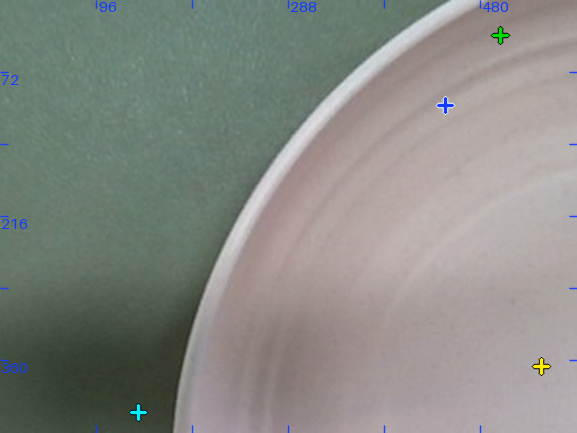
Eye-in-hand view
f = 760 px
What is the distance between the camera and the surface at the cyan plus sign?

0.160 m

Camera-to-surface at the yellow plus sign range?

0.170 m

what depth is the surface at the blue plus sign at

0.161 m

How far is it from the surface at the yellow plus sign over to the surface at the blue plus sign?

0.061 m

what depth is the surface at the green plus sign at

0.158 m

